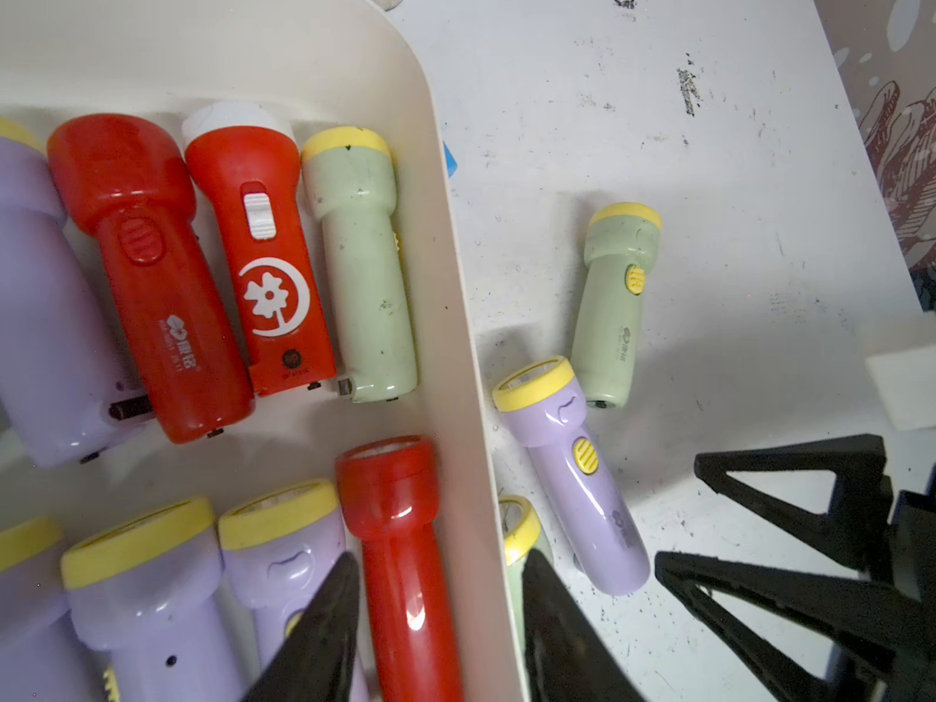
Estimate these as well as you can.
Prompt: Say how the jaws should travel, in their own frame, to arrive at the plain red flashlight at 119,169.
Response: Left by 12.2 cm, up by 7.6 cm, forward by 10.0 cm

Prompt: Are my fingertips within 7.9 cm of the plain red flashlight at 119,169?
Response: No

